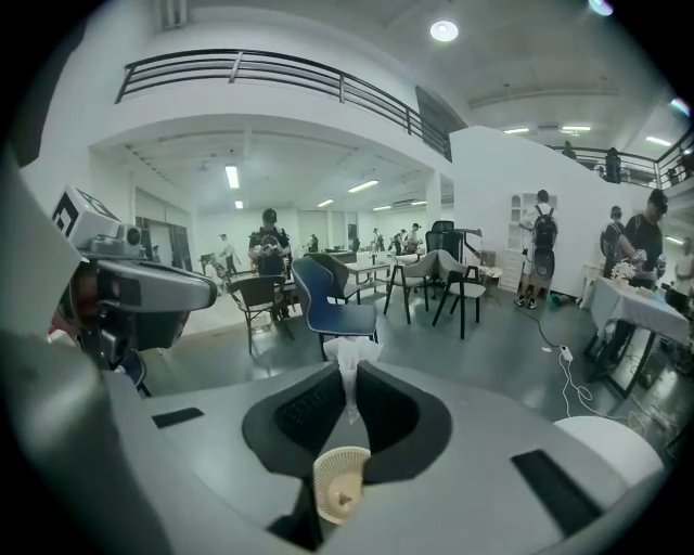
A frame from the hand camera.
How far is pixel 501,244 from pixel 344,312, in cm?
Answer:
Estimated: 379.7 centimeters.
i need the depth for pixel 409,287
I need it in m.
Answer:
Looks like 1.746 meters.
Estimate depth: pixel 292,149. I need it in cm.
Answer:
Approximately 243.6 centimeters.
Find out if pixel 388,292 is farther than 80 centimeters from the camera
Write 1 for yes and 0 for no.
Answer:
1
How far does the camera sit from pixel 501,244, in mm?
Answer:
Its depth is about 2767 millimeters.
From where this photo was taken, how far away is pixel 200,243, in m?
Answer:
That's 4.103 meters.
